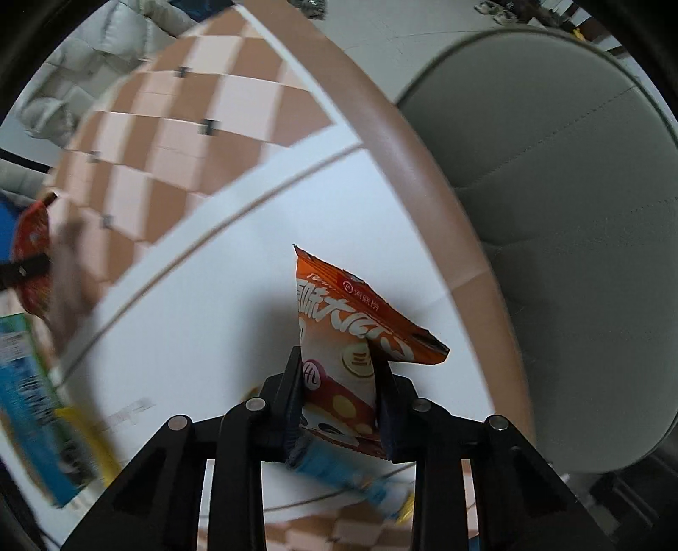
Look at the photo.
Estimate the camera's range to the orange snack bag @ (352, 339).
8.9 centimeters.
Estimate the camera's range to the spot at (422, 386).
14.7 centimeters.
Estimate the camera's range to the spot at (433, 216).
13.5 centimeters.
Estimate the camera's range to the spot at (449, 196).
13.3 centimeters.
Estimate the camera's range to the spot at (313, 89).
12.8 centimeters.
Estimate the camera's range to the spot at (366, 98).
12.7 centimeters.
